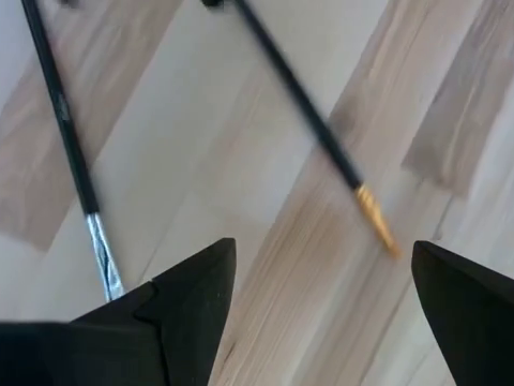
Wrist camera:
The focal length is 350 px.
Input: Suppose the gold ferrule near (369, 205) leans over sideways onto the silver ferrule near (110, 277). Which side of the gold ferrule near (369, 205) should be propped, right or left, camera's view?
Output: Left
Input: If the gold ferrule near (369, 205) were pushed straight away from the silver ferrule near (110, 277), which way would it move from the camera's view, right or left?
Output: Right
